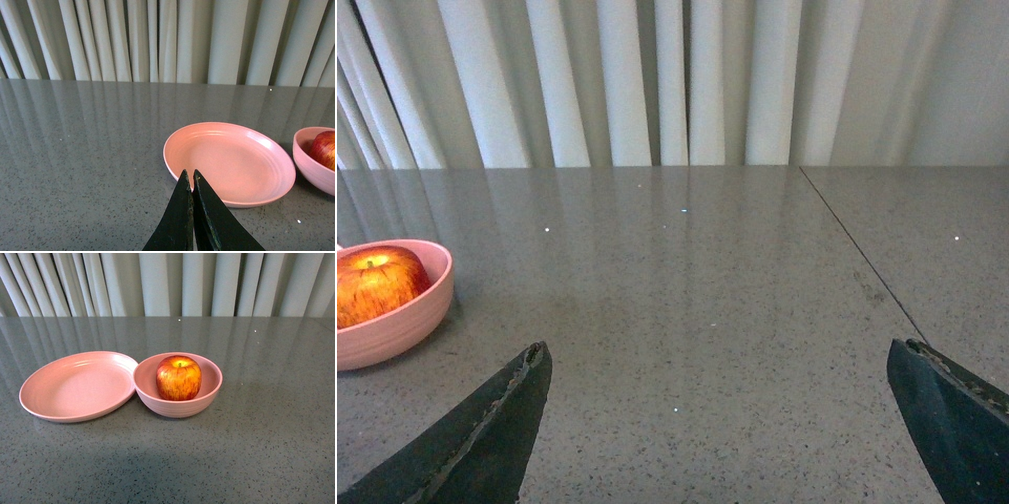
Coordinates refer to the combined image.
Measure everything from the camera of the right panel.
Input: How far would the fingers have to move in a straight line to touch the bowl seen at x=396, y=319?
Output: Around 0.283 m, I'd say.
